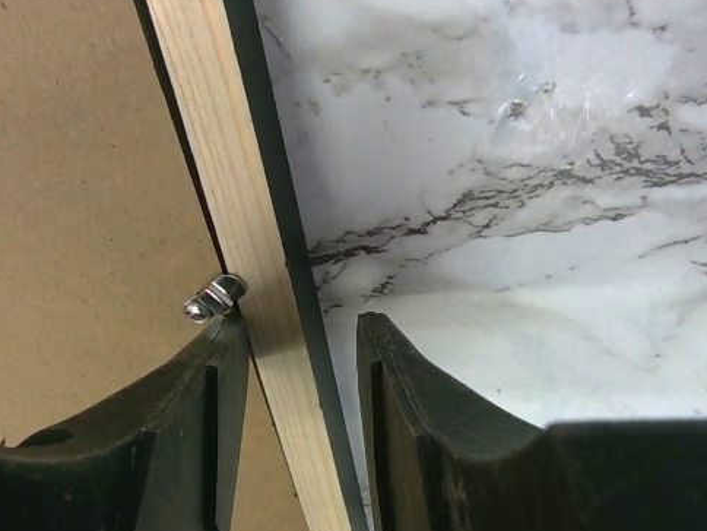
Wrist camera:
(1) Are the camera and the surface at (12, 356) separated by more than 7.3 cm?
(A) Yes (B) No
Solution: A
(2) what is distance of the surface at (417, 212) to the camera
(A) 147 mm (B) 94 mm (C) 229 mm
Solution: A
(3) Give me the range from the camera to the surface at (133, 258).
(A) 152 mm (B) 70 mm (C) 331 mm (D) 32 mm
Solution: A
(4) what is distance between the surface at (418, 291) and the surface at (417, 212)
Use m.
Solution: 0.025 m
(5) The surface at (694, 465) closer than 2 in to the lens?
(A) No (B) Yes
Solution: B
